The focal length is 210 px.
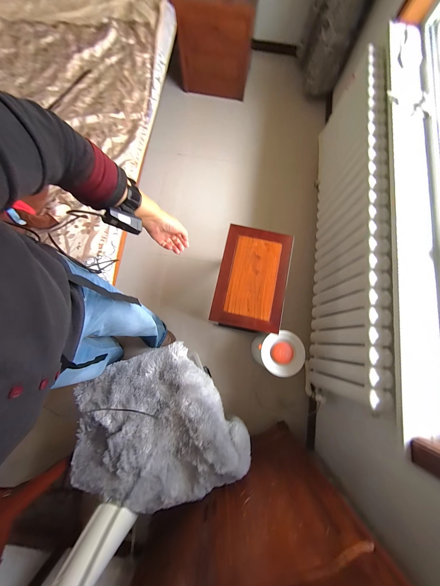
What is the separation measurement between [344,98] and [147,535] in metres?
2.417

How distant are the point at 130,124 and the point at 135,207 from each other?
866mm

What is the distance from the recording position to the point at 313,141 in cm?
150.8

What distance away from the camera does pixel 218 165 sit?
1.575 metres

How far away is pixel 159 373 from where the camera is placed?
88.4 centimetres

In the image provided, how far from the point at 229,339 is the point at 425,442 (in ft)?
2.880

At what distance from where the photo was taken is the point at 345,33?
123.6cm

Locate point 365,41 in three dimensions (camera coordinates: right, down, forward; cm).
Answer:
(72.1, -124.3, 105.9)

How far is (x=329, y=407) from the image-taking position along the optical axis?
100.5cm

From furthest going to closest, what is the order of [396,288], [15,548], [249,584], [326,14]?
[326,14], [15,548], [396,288], [249,584]

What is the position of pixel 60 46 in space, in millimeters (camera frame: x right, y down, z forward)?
(-791, -1225, 1062)

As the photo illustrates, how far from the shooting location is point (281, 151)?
1603 mm

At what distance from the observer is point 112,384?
0.899 meters

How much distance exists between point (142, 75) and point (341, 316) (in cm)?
147.4

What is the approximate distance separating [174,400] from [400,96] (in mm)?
1511

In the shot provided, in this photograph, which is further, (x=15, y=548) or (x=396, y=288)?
(x=15, y=548)

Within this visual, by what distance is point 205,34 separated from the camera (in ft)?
4.070

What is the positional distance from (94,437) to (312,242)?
1.610 metres

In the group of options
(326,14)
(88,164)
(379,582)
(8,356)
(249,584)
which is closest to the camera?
(8,356)

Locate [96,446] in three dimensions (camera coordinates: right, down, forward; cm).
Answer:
(-49.3, 61.2, 85.3)

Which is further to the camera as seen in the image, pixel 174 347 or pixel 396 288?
pixel 174 347

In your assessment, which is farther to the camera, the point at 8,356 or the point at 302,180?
the point at 302,180

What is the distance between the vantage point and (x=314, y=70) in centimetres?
143.2
